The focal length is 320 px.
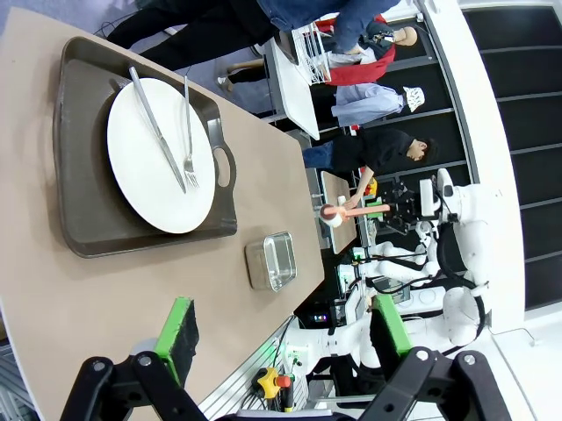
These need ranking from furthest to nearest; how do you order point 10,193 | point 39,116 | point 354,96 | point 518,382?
point 354,96
point 518,382
point 39,116
point 10,193

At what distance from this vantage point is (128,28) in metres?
1.117

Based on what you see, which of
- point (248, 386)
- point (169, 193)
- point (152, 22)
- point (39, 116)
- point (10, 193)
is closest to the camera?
point (10, 193)

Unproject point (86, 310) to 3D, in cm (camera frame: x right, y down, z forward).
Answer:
(-22.8, 11.2, 31.6)

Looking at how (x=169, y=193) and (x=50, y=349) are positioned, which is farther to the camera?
(x=169, y=193)

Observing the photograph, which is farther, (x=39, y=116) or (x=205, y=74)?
(x=205, y=74)

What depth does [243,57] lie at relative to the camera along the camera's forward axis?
3.023m

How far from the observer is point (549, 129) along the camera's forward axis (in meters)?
2.775

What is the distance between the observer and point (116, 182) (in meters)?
0.397

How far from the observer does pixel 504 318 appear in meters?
3.042

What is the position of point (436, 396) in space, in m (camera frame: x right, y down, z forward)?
(0.062, 0.072, 0.101)

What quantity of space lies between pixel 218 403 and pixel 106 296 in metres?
0.536

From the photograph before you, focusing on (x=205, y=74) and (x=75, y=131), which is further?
(x=205, y=74)

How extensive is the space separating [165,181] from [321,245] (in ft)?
5.522

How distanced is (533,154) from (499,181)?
606 millimetres

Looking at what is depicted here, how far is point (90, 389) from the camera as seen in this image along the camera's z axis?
8.8 centimetres

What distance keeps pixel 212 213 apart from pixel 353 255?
7.038 feet

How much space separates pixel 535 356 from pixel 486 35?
3685mm

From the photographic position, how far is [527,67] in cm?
280.2

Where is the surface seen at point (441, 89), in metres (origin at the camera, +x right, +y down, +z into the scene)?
(2.018, -1.575, 3.441)

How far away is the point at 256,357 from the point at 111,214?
29.55 inches

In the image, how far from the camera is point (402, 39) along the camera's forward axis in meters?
2.075

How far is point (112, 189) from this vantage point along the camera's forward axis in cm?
39.0
